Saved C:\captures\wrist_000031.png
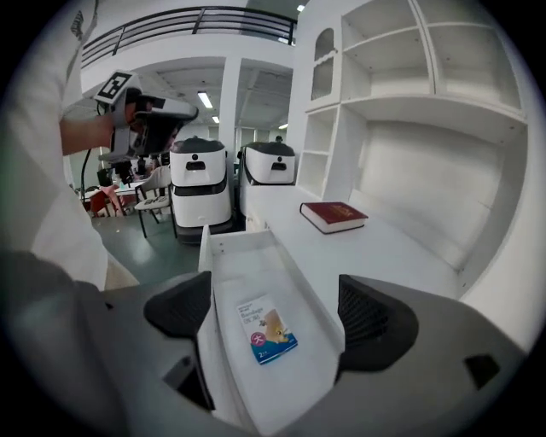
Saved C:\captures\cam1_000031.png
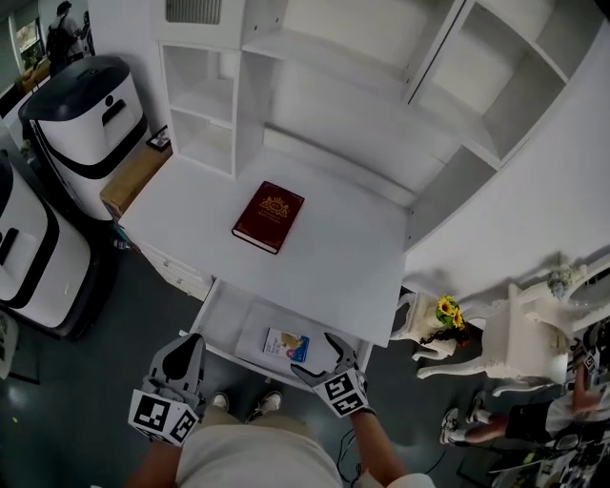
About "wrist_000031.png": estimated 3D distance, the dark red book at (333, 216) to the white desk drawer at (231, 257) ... 15 inches
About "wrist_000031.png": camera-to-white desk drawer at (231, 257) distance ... 17 inches
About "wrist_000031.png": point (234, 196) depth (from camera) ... 65 inches
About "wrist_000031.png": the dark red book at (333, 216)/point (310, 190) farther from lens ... point (310, 190)
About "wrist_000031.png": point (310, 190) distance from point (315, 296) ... 26 inches
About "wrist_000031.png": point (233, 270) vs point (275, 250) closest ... point (233, 270)
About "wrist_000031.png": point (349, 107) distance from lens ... 18 inches
